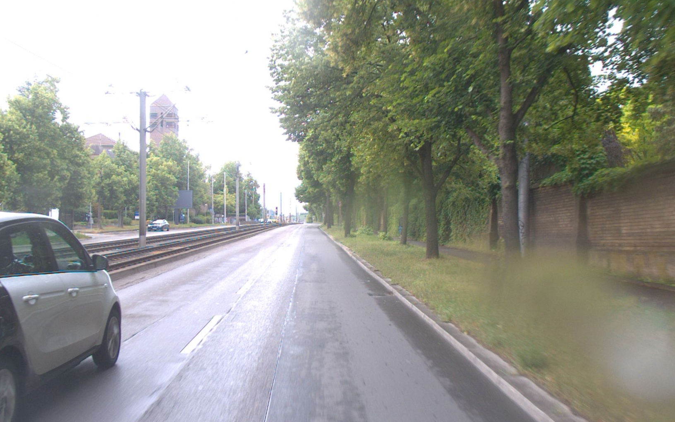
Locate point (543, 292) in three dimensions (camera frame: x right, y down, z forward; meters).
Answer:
(3.59, 1.36, 11.72)

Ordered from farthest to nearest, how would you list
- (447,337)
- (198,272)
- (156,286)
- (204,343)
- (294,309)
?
(198,272) > (156,286) > (294,309) > (447,337) > (204,343)

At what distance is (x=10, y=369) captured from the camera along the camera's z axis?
440 cm

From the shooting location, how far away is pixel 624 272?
1561 cm

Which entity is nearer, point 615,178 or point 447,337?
point 447,337

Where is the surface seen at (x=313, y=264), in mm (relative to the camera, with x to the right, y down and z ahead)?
(-778, 1646, 21755)

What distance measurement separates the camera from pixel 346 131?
2721 cm

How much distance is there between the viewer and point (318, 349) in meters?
7.68

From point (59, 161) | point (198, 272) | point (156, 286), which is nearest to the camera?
point (156, 286)

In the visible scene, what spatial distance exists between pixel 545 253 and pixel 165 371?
17.4 metres

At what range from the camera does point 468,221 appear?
32065 millimetres

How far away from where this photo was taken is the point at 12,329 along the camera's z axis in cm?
447

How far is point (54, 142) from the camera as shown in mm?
49828

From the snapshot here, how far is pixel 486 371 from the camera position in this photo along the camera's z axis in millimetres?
6768

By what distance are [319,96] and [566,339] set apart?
1630 centimetres

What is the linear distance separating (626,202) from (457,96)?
513 centimetres

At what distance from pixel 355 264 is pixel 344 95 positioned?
5233mm

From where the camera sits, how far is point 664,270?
47.4 ft

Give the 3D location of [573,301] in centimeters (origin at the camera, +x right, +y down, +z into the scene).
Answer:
(360, 132, 1029)

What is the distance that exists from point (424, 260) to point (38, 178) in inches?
1398

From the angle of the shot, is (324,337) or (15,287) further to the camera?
(324,337)

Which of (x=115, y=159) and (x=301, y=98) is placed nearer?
(x=301, y=98)

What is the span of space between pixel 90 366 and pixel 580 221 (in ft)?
50.2
